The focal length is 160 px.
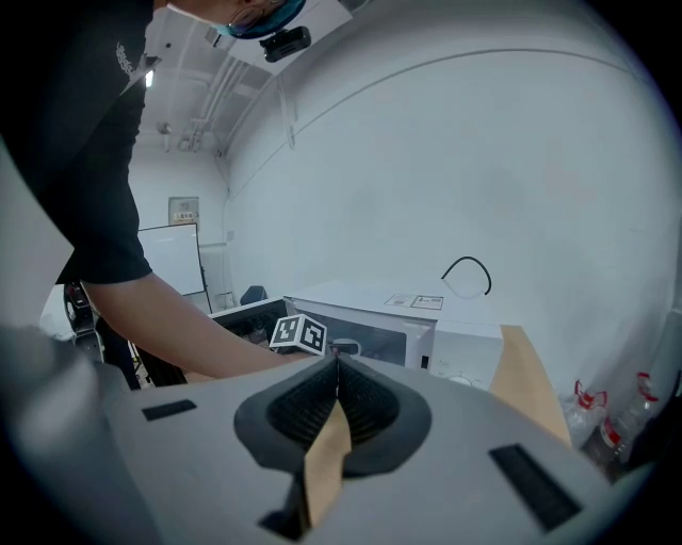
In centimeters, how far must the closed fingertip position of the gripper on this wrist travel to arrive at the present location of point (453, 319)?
16.4

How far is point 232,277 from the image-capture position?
7.161ft

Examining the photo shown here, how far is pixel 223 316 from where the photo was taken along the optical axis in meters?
0.278

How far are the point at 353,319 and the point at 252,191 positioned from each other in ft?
6.239

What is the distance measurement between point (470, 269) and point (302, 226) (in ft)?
3.424

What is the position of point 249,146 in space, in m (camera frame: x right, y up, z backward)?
(-1.117, 1.554, -1.523)

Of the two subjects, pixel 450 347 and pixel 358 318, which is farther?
pixel 358 318

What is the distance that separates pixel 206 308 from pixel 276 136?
223.6 centimetres

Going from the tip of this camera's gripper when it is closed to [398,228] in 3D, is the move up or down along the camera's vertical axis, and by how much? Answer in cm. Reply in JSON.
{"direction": "up", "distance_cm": 26.3}

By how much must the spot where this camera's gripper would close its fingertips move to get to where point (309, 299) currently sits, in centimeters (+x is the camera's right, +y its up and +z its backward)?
(-6.0, -0.6, -23.4)

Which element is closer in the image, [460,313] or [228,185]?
[460,313]

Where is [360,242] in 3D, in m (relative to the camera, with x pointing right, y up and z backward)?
(0.109, 0.164, -0.862)

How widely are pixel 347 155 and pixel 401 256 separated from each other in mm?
652

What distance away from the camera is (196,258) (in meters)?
1.564

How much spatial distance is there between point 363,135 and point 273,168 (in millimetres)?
930

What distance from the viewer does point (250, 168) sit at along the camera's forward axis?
1.532 m

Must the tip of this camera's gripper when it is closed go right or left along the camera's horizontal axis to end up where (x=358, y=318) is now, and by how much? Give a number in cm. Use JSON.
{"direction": "right", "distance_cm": 3.7}

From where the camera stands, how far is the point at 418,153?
60.0 cm

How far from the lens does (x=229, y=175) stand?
6.552 feet

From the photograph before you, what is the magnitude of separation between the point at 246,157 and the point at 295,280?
1743 millimetres

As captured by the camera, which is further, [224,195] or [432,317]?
[224,195]

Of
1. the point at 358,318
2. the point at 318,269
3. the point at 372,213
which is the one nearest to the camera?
the point at 358,318

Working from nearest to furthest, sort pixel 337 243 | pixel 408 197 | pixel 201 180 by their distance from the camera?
pixel 408 197 → pixel 337 243 → pixel 201 180

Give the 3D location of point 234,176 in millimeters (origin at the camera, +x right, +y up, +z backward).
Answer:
(-1512, 1378, -1855)

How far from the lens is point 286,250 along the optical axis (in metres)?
1.282

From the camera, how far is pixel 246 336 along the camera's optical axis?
1.039 feet

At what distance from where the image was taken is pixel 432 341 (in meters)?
0.175
